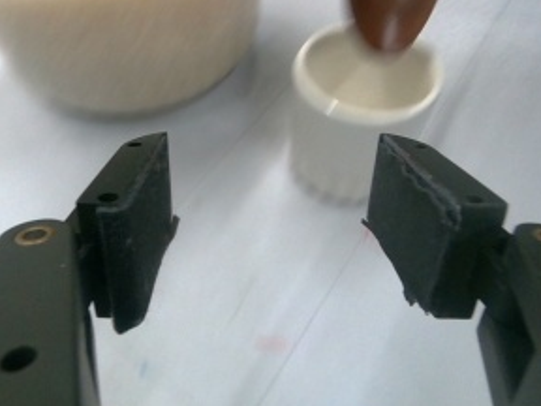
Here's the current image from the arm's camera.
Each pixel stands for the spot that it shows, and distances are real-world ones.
Prompt: Between point (476,27) and point (132,318), what's the distance? Tell me briefly.
Response: Straight-line distance, point (476,27) to point (132,318): 324 mm.

Prompt: Along the viewing direction, how far away is the small white cup @ (365,81)? Answer in a sentence.
Response: The camera sees the small white cup @ (365,81) at a depth of 217 mm.

Prompt: Is it point (500,247) or point (12,19) that's closer to the camera? Answer in a sentence.
Response: Weighing point (500,247) against point (12,19) for camera distance, the nearer is point (500,247).

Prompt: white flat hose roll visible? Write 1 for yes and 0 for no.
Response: 0

